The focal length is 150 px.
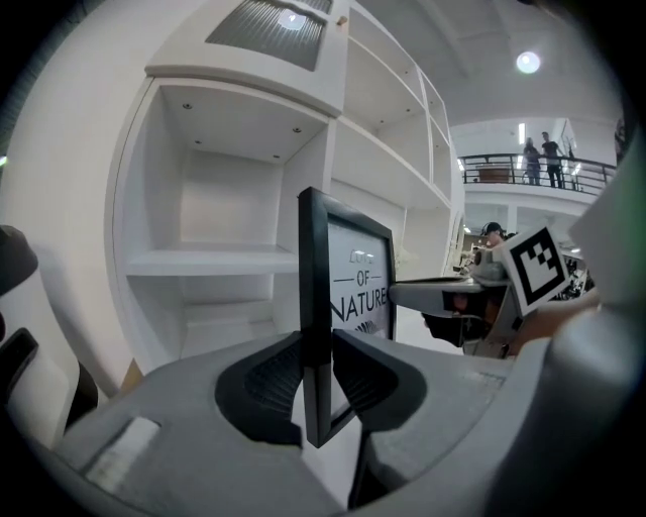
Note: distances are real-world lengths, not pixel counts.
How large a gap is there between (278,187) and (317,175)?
220 mm

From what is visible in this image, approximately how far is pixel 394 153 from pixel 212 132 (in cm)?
41.5

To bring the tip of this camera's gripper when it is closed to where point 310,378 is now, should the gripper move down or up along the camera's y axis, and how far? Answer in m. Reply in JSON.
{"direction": "down", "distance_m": 0.039}

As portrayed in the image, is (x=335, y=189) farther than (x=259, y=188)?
Yes

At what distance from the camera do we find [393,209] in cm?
70.4

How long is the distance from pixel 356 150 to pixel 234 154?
1.035 feet

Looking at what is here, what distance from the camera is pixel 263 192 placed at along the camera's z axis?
0.383 metres

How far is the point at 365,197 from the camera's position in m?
0.601

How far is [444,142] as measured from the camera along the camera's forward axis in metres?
0.520

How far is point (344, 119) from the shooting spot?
0.748 ft

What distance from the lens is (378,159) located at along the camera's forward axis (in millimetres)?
357

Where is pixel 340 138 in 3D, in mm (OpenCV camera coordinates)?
(46, -266, 293)

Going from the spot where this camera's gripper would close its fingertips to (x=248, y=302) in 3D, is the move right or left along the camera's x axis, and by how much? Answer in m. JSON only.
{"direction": "left", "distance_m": 0.214}

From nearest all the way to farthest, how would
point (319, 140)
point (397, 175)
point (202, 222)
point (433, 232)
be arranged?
1. point (319, 140)
2. point (202, 222)
3. point (397, 175)
4. point (433, 232)

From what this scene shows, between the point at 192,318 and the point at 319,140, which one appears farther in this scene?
the point at 192,318

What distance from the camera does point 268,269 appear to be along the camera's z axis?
224mm

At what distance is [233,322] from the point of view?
379 millimetres

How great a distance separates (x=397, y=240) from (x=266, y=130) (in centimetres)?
75.7

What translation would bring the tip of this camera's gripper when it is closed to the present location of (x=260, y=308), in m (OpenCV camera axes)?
(-0.181, 0.099, 0.303)

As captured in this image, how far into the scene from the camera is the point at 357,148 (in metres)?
0.326

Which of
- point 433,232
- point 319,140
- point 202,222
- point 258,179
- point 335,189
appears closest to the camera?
point 319,140

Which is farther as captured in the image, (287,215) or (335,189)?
(335,189)

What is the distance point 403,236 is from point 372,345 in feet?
2.780

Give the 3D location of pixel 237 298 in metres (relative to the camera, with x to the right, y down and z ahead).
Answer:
(-0.232, 0.119, 0.388)

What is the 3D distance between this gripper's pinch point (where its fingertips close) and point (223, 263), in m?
0.171

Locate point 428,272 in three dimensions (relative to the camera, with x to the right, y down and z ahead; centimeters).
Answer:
(54.2, 8.1, 66.8)

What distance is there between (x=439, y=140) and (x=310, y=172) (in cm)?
78.4
